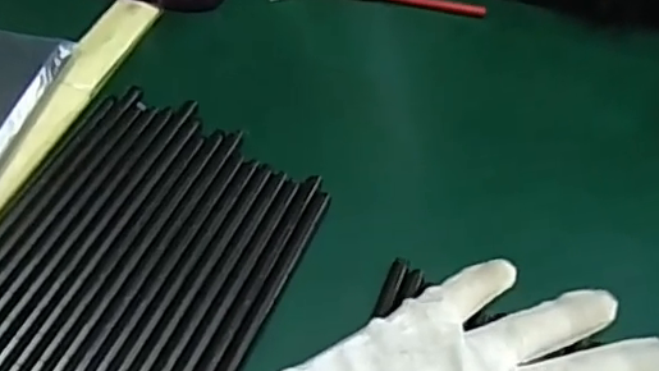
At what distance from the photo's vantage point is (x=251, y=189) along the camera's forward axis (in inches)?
13.50

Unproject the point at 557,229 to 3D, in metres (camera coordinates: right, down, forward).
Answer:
(0.113, 0.022, 0.357)

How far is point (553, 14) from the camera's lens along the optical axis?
0.426 m

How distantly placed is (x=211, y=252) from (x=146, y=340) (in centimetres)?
4.8

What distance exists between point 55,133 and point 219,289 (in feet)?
0.443

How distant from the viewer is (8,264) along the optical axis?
325 mm

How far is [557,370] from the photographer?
26.6 centimetres

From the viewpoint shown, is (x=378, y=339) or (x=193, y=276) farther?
(x=193, y=276)

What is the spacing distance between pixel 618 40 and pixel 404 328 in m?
0.235

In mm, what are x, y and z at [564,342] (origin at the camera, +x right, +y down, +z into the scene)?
(93, 62, 285)

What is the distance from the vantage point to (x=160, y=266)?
32.2 centimetres

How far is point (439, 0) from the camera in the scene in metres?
0.430

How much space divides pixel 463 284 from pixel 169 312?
0.402 feet

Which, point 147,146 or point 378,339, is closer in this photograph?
point 378,339

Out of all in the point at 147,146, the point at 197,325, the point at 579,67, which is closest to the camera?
the point at 197,325

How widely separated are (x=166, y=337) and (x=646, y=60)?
29.5cm

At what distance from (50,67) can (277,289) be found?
0.179m

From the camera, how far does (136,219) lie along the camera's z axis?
1.110ft

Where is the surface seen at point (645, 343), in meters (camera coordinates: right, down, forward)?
(0.124, 0.062, 0.280)

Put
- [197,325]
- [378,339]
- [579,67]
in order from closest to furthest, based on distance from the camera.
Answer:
[378,339] → [197,325] → [579,67]

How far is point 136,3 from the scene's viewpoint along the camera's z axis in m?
0.438

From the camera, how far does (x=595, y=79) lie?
403 mm

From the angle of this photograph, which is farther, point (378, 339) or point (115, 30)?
point (115, 30)
